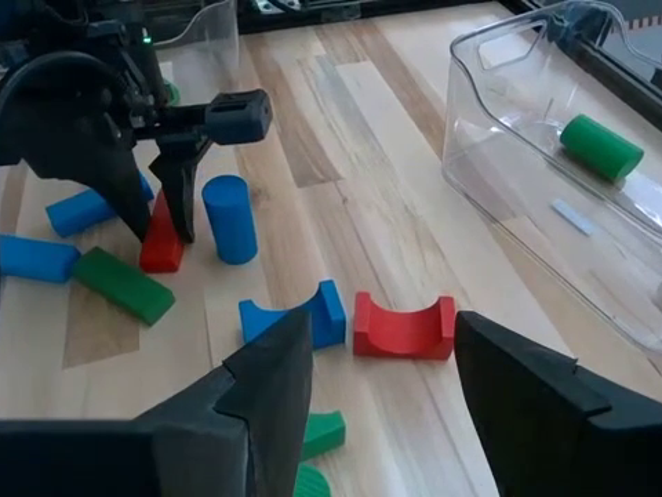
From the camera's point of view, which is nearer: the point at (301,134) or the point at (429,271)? point at (429,271)
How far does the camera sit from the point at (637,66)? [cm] 45.5
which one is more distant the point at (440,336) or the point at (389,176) point at (389,176)
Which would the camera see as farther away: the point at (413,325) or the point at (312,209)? point at (312,209)
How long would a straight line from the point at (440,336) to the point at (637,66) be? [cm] 40.7
